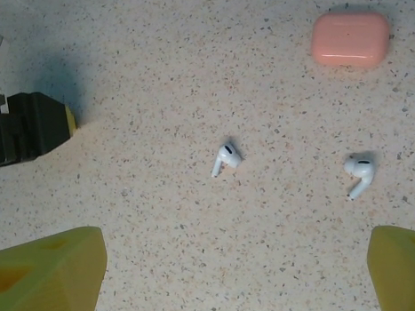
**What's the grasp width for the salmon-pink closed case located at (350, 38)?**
Just about 6 centimeters.

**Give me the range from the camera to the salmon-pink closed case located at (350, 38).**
The salmon-pink closed case located at (350, 38) sits about 27 centimeters away.

